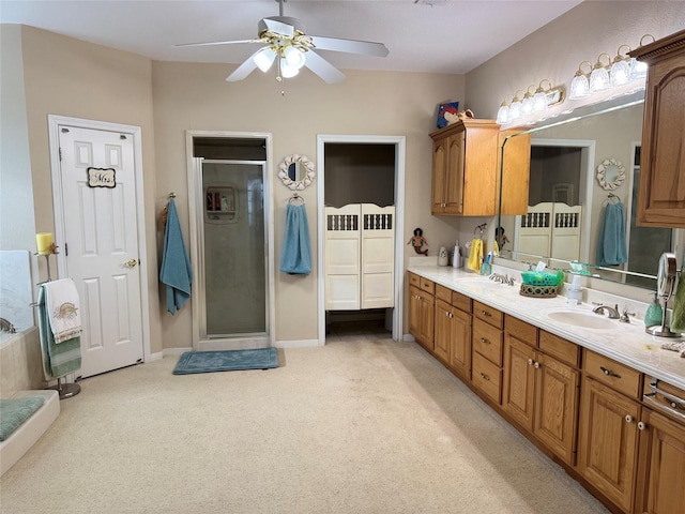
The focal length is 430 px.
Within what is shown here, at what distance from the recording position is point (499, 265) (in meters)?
3.86

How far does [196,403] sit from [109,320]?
1.23 meters

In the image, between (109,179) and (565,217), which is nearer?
(565,217)

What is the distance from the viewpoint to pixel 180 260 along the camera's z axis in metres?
4.05

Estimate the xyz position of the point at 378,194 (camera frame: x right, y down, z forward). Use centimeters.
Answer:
(45, -79, 546)

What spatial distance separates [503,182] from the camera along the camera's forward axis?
3.72 meters

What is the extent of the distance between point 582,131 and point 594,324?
1.26 metres

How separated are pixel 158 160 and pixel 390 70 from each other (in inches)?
95.4

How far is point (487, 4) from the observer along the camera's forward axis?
290 cm

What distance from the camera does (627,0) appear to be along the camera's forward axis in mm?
2471

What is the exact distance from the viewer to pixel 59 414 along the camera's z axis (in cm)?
303

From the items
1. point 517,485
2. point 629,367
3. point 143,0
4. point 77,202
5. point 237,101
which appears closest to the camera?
point 629,367

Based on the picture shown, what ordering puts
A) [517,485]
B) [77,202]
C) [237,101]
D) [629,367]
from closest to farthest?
[629,367] < [517,485] < [77,202] < [237,101]

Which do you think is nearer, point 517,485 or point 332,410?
point 517,485

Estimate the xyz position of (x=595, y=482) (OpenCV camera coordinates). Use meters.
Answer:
(1.20, 1.07, 2.04)

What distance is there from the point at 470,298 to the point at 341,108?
91.2 inches

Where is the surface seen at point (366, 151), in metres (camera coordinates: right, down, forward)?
(0.30, -1.31, 5.36)

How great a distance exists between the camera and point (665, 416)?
65.8 inches

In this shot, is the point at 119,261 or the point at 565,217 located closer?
the point at 565,217

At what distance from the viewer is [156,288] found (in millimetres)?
4121

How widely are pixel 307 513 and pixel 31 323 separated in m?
2.65

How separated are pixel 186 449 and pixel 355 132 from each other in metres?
3.19

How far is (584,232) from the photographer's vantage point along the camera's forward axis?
2.80m
